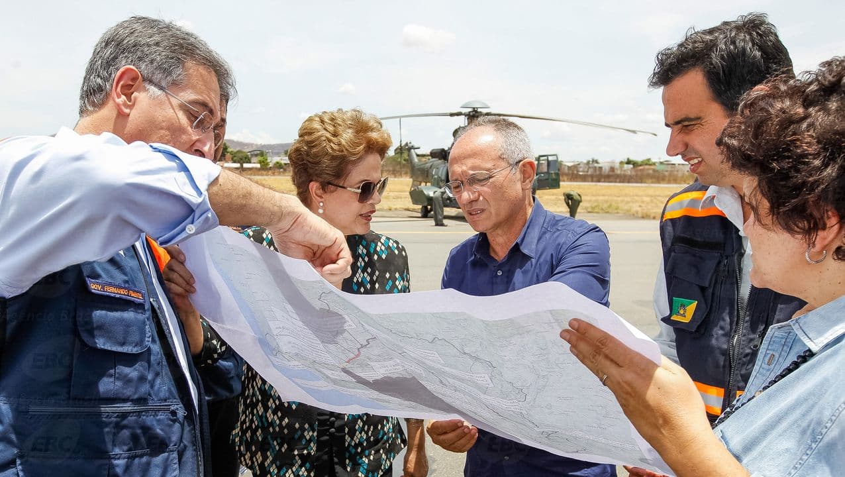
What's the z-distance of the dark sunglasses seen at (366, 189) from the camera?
~146.5 centimetres.
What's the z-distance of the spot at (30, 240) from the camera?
~80.0 centimetres.
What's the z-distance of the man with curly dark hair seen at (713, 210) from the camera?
~128.1 centimetres.
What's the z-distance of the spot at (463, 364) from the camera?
~94.9 centimetres.
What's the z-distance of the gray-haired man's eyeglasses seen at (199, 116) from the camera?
~108.0 centimetres.
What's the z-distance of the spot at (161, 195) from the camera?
~79.0 centimetres.
